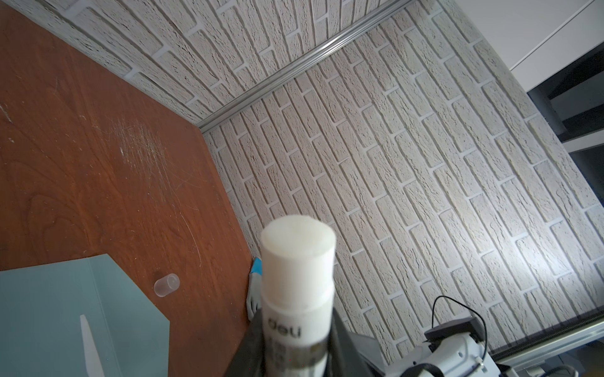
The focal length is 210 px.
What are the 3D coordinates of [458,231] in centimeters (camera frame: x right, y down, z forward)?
(48.0, 9.7, 62.8)

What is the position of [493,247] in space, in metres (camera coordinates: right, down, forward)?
(0.568, 0.136, 0.610)

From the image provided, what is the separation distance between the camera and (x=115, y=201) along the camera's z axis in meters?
0.331

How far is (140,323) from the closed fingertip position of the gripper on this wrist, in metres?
0.300

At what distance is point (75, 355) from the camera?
0.213 m

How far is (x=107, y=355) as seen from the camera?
9.28 inches

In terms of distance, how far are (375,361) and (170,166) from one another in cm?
53.5

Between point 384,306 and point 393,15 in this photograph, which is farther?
point 393,15

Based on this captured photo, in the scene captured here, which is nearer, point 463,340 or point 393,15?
point 463,340

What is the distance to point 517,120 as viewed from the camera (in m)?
0.617

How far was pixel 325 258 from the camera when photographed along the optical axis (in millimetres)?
63

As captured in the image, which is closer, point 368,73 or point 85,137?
point 85,137

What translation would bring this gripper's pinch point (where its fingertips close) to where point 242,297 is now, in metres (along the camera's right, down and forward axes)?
(-0.135, 0.186, 0.437)

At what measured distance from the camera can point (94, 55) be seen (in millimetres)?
450

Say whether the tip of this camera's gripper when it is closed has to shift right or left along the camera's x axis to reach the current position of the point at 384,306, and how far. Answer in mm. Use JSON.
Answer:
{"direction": "right", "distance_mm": 272}

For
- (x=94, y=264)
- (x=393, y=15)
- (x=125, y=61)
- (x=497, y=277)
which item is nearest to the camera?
(x=94, y=264)

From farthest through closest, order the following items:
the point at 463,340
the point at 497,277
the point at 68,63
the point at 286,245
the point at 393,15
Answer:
the point at 393,15 → the point at 497,277 → the point at 68,63 → the point at 463,340 → the point at 286,245

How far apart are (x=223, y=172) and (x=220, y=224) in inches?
9.99

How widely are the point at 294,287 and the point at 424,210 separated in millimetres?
705

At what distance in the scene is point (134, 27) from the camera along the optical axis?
17.59 inches

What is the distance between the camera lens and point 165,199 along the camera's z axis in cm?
43.4

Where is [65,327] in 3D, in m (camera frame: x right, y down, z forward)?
(-0.235, 0.124, 0.214)

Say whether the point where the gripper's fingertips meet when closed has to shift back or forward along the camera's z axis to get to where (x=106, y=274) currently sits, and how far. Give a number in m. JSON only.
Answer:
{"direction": "forward", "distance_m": 0.177}

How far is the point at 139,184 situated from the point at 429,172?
0.747 metres

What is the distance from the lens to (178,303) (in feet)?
1.160

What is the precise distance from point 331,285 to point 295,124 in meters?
0.729

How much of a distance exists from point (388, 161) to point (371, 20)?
1.479 feet
